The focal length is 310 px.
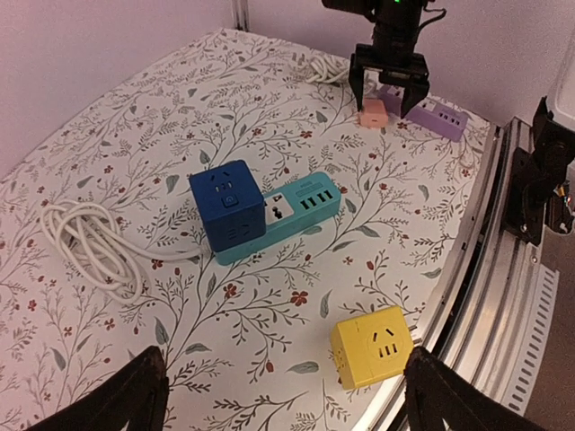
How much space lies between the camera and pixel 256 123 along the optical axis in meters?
0.469

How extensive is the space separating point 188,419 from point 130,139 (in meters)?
0.425

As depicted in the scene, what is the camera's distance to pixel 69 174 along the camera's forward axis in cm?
42.4

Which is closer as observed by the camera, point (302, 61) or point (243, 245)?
point (243, 245)

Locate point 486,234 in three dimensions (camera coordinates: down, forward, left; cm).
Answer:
(3.2, 34.6, -26.8)

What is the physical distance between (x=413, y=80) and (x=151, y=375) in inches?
16.27

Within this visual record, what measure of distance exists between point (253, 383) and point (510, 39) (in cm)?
67.7

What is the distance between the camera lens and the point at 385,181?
397 millimetres

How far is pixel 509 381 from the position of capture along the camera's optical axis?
0.772 ft

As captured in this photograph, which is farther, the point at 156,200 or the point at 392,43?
the point at 156,200

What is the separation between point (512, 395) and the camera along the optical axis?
0.740 ft

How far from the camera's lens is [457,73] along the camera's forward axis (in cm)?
52.1

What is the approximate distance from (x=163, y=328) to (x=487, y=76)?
691 mm

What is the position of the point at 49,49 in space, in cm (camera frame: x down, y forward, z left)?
(-30.0, 40.0, 43.7)

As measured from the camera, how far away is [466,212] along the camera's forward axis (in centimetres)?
36.6

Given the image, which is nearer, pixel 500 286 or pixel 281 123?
pixel 500 286

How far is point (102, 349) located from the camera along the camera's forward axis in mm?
273
